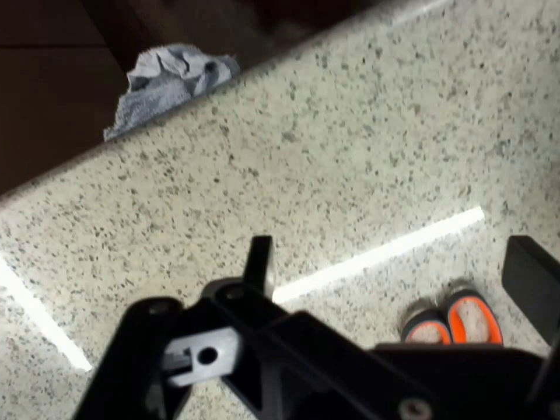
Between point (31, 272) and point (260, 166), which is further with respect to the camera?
point (31, 272)

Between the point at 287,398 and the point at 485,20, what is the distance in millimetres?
244

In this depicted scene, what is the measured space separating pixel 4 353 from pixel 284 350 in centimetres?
35.0

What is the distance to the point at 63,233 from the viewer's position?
311 millimetres

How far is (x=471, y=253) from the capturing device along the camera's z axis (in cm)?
29.8

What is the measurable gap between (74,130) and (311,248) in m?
0.577

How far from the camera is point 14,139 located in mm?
591

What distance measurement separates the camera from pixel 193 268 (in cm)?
31.5

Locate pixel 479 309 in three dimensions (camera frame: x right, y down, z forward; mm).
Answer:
(150, 75, 312)

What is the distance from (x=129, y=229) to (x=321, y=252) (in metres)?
0.135

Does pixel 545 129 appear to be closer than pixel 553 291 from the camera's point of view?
No

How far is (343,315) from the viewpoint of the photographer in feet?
1.059

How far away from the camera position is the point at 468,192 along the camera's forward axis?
0.282 meters

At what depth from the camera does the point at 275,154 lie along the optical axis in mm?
281

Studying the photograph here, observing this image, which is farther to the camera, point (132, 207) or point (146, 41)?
point (146, 41)

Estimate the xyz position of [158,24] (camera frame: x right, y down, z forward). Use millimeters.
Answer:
(-291, -447, 1060)

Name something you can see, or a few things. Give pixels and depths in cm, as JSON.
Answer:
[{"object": "grey cloth", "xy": [169, 81], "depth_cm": 36.5}]

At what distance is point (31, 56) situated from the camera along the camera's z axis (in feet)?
2.334
